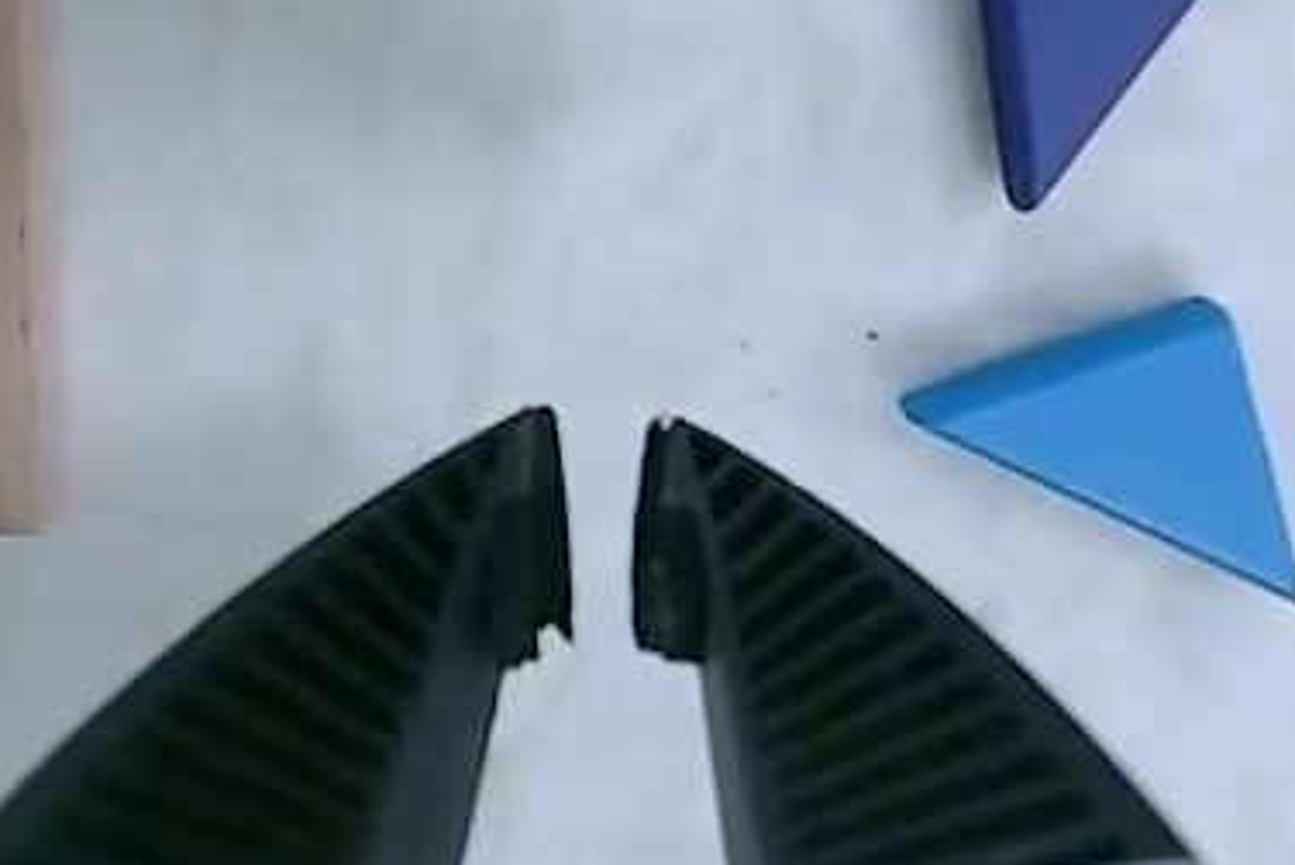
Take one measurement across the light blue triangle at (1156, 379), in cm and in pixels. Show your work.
Physical size ≈ 2.4 cm
Edges: (1096, 508), (1194, 299)
Apparent size = √((1194 − 1096)² + (508 − 299)²) = 231 px
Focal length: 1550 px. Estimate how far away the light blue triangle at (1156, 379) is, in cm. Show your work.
Depth = focal length × physical size / apparent size = 1550 × 2.4 / 231 = 16.1 cm
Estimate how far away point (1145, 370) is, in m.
0.159
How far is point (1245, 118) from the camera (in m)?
0.161
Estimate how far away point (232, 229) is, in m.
0.162
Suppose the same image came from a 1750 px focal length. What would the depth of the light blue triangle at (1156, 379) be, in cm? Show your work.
Depth = focal length × physical size / apparent size = 1750 × 2.4 / 231 = 18.2 cm
